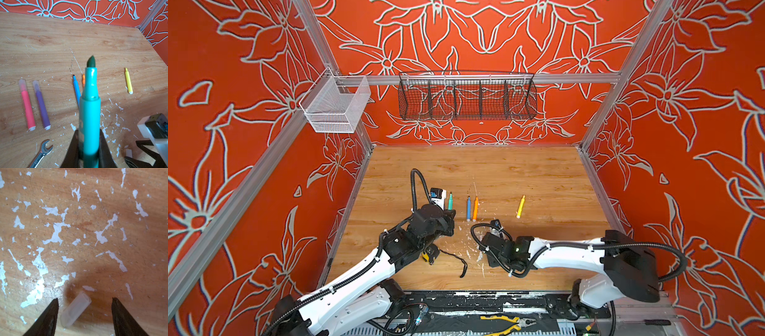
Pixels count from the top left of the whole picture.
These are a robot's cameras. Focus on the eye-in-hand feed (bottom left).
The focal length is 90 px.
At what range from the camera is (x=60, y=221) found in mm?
114

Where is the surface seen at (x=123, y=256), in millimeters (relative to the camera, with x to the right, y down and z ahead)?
(46, 5, 110)

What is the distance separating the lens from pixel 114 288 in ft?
0.363

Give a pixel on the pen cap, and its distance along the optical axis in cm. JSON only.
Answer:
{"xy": [75, 310], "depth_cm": 10.5}

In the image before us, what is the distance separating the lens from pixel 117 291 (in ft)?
0.363

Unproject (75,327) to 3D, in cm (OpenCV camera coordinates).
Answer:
(-1.0, 8.3, 11.3)

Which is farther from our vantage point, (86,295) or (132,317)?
(86,295)

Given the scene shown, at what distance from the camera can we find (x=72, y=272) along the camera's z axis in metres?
0.113

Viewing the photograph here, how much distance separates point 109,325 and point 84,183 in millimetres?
161

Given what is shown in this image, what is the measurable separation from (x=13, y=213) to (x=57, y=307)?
116mm

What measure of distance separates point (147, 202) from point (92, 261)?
0.301 ft

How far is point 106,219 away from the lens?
111 mm

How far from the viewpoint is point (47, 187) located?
0.114m

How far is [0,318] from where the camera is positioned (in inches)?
4.64

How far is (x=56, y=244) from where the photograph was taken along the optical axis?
0.114 metres

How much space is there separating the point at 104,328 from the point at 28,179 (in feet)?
0.629

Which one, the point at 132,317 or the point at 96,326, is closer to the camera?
the point at 132,317
